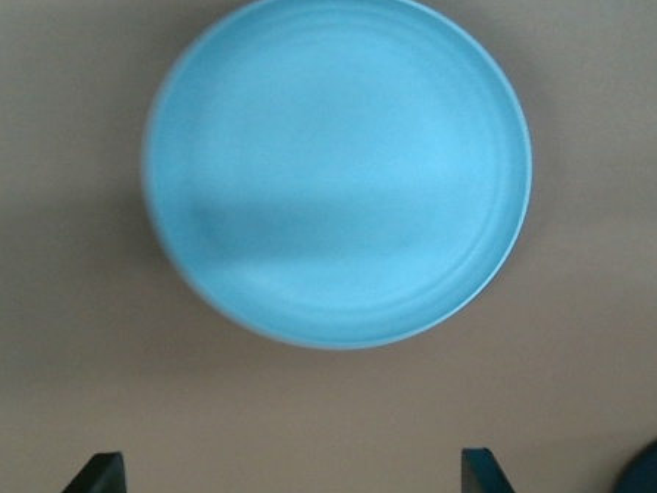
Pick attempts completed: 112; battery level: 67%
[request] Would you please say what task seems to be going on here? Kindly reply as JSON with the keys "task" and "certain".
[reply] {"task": "possibly approaching a round blue plate to pick it up", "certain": false}
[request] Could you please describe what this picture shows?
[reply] A round, light blue plate rests on a plain beige-grey surface, with the dark tips of a gripper and part of a dark rounded object visible along the bottom edge.
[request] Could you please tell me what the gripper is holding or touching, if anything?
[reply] The gripper doesn't appear to be holding or touching anything.
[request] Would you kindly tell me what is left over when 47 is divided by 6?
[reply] The remainder is 5, since 6 times 7 is 42.
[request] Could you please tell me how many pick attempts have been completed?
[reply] 112 pick attempts
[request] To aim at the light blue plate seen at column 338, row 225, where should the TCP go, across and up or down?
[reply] Right: 16 mm / up: 54 mm.
